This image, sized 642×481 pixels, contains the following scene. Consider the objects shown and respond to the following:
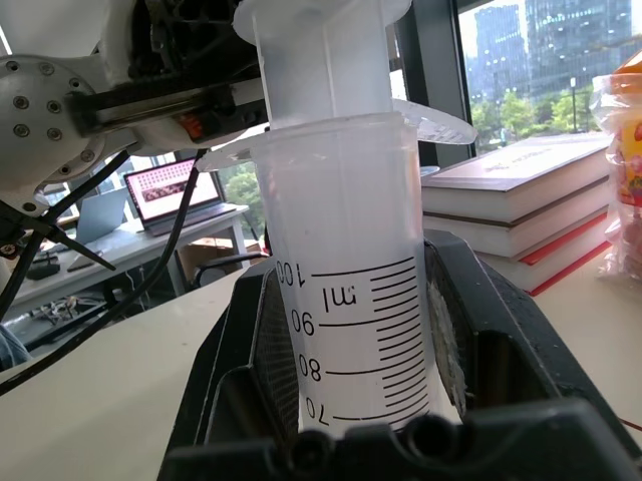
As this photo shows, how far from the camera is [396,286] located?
0.080 m

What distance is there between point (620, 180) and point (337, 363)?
33.9cm

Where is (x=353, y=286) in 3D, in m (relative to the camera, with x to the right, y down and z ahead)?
(0.007, 0.009, 0.078)

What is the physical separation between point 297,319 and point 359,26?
5.9 cm

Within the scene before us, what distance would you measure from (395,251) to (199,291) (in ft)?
1.912

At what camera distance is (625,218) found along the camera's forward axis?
0.318 metres

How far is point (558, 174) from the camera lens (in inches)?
13.68

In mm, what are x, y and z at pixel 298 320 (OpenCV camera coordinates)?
(-4, 17, 83)

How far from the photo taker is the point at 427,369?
8.8 cm

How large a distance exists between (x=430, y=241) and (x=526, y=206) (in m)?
0.298

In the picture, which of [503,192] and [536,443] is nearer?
[536,443]

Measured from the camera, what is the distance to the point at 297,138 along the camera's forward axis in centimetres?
7.4

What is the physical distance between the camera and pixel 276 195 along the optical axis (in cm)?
8.1

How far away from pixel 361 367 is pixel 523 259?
1.021ft

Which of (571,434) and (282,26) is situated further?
(282,26)

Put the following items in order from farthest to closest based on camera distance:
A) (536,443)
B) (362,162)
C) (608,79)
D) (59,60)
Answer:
(608,79), (59,60), (362,162), (536,443)

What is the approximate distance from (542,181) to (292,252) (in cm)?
33.2

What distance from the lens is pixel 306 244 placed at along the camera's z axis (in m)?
0.078

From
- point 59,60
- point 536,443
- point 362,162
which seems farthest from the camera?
point 59,60

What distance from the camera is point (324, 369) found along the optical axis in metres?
0.083

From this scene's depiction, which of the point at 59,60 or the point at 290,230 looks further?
the point at 59,60

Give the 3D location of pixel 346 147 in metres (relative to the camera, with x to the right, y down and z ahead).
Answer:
(0.006, -0.017, 0.074)

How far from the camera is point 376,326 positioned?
80 millimetres
